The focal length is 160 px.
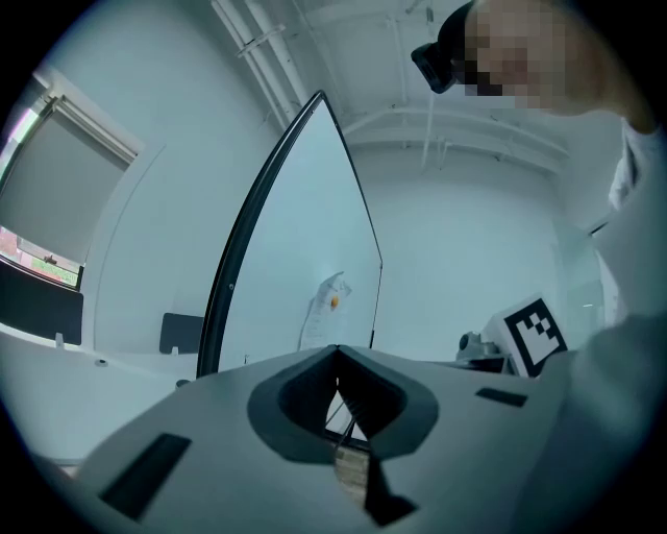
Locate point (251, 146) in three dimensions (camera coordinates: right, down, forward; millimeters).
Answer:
(-713, -1052, 1066)

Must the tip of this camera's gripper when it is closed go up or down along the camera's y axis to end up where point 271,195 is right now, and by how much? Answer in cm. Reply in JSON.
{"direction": "up", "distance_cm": 14.8}

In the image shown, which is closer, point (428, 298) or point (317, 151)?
point (317, 151)

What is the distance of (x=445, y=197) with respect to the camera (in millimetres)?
1390

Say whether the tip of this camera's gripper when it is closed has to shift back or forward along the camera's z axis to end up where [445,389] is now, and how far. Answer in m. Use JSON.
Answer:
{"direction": "back", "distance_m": 0.063}

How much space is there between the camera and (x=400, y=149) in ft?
5.917

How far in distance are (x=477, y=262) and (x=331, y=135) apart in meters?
1.526

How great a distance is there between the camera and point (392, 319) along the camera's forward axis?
1.179 m

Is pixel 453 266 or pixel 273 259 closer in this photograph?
pixel 273 259

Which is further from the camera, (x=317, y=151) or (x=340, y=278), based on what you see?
(x=340, y=278)

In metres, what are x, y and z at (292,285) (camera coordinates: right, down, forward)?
(-0.067, 0.027, 0.244)

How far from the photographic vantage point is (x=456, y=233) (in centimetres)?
124.5

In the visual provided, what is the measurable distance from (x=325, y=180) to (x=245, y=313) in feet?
0.975

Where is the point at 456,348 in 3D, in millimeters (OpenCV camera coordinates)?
(960, 634, 967)

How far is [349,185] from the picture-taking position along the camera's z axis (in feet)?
1.474

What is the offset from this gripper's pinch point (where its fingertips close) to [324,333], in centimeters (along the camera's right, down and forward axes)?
(-3.1, 10.4, 25.2)

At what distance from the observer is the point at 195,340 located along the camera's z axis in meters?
0.730

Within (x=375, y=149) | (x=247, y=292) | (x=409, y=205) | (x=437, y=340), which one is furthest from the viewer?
(x=375, y=149)

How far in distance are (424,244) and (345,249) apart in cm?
116.9

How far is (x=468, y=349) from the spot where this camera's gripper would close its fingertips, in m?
0.130

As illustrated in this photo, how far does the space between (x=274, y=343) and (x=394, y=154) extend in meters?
2.470

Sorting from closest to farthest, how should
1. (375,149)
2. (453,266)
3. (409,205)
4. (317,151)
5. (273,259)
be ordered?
1. (273,259)
2. (317,151)
3. (453,266)
4. (409,205)
5. (375,149)

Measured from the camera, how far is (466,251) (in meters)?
1.167

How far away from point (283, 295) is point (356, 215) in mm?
411

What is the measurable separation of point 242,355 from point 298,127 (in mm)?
348

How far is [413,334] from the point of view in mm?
1102

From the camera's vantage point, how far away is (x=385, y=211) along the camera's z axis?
5.038 feet
